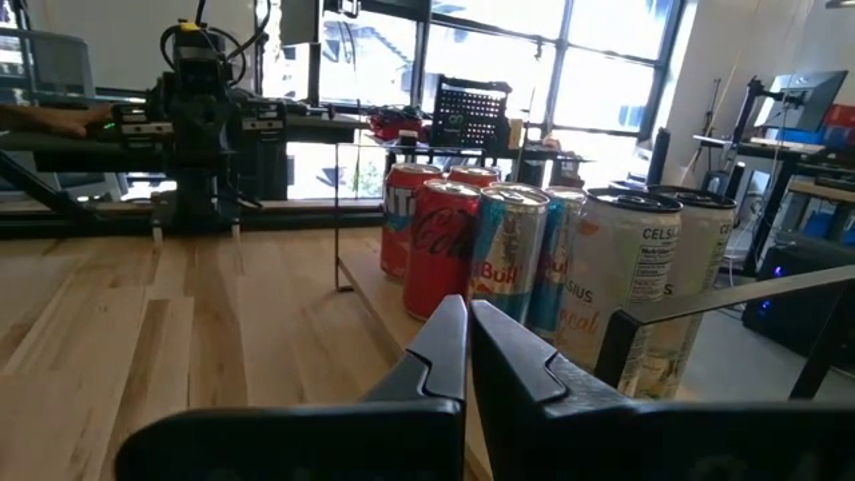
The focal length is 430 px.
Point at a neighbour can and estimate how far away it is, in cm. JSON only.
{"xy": [628, 226], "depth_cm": 23.7}
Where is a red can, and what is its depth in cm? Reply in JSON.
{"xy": [464, 171], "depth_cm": 47.6}
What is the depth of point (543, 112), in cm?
454.1
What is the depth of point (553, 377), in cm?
6.5
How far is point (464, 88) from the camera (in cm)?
254.9
